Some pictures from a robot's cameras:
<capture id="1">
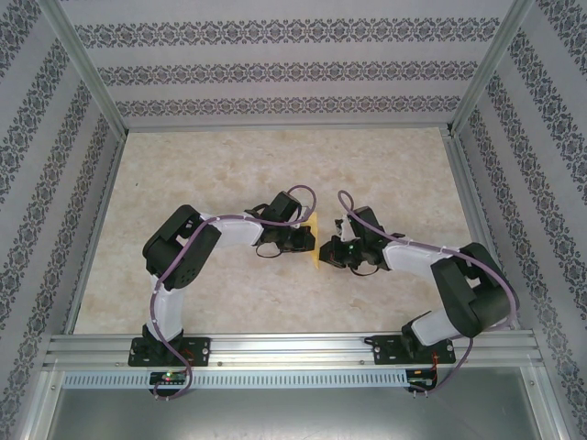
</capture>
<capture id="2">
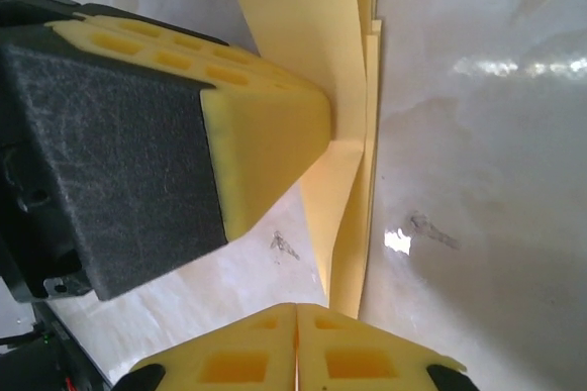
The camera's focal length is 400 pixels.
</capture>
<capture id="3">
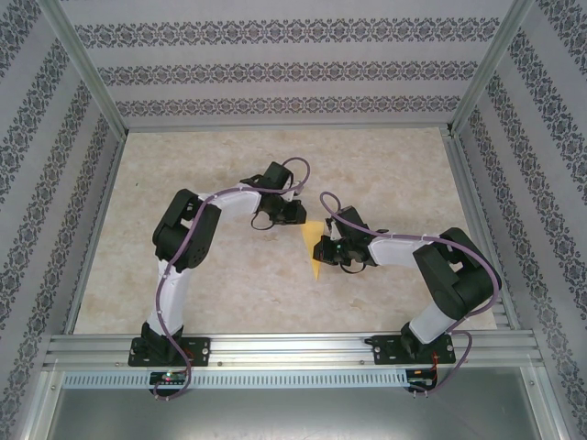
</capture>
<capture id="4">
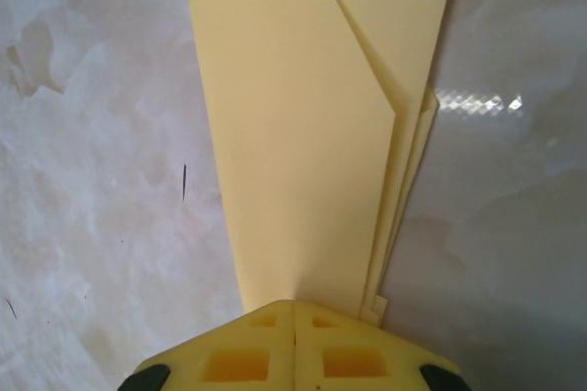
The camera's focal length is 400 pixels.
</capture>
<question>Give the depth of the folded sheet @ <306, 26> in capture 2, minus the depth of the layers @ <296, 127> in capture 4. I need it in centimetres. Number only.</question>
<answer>2.2</answer>
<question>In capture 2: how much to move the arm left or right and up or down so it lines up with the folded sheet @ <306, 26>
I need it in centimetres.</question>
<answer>0.2 right, then 6.1 up</answer>
